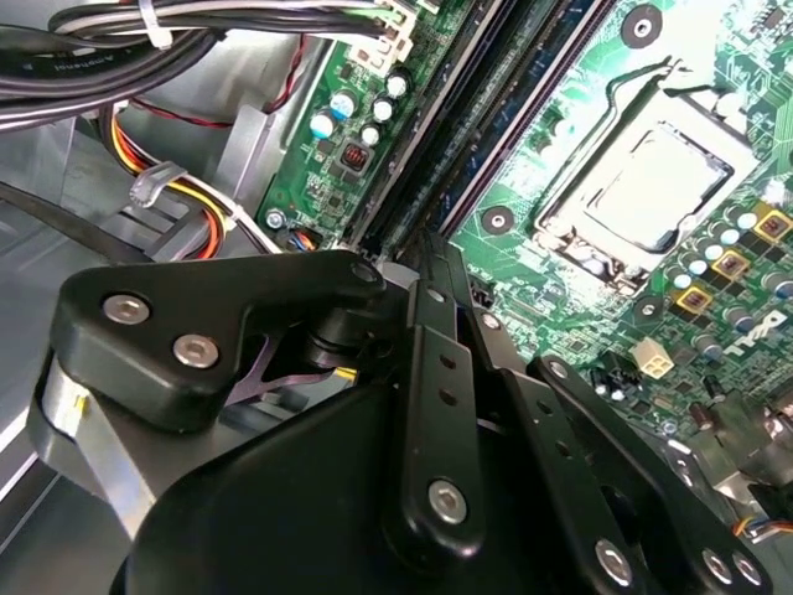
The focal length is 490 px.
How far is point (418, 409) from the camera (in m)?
0.077
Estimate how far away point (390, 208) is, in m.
0.178
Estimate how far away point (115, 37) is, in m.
0.110
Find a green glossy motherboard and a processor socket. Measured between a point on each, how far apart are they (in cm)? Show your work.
Green glossy motherboard: at (725, 50), depth ≈ 15.0 cm
Processor socket: at (662, 160), depth ≈ 16.5 cm
Difference in the image plane ≈ 3.3 cm
Depth difference = 16.5 - 15.0 = 1.5 cm
Total distance = sqrt(difference in the image plane^2 + depth difference^2) = sqrt(3.3^2 + 1.5^2) = 3.6 cm
